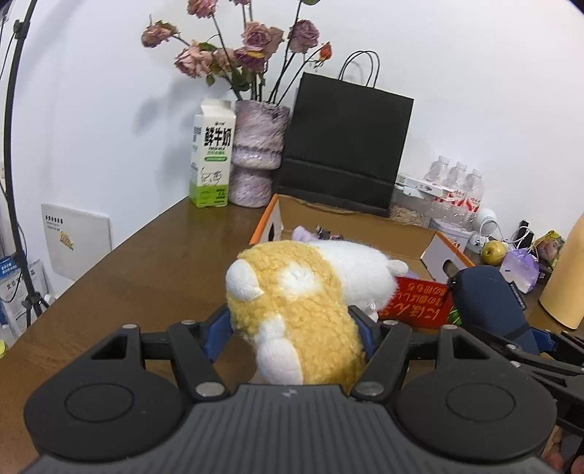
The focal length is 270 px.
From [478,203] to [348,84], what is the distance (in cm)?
47.5

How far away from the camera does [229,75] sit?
0.489 meters

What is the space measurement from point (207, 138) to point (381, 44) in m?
0.494

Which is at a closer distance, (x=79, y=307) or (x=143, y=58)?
(x=79, y=307)

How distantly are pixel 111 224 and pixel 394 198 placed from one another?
2.847ft

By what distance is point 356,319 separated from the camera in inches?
4.65

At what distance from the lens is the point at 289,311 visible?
112mm

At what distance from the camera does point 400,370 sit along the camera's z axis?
69 mm

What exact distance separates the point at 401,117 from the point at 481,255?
0.420 meters

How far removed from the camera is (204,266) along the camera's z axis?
1.179 ft

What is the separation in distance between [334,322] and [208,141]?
49.4 cm

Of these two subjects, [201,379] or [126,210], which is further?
[126,210]

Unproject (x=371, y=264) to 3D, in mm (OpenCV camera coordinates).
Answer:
(48, 13, 158)

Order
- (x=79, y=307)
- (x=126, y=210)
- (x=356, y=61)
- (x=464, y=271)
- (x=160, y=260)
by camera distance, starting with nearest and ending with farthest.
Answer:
(x=464, y=271)
(x=79, y=307)
(x=160, y=260)
(x=356, y=61)
(x=126, y=210)

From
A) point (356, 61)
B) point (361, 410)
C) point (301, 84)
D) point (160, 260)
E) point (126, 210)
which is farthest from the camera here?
point (126, 210)

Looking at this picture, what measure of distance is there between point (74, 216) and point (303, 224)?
859 mm

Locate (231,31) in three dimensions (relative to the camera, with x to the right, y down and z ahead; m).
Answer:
(-0.152, -0.549, 0.535)

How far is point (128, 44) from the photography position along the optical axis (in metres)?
0.539

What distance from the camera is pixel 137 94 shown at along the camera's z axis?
609 millimetres

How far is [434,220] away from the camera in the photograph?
617 millimetres

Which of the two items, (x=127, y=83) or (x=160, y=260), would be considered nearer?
(x=160, y=260)

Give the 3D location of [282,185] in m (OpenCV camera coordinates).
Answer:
(-0.017, -0.127, 0.591)

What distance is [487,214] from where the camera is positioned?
622 millimetres
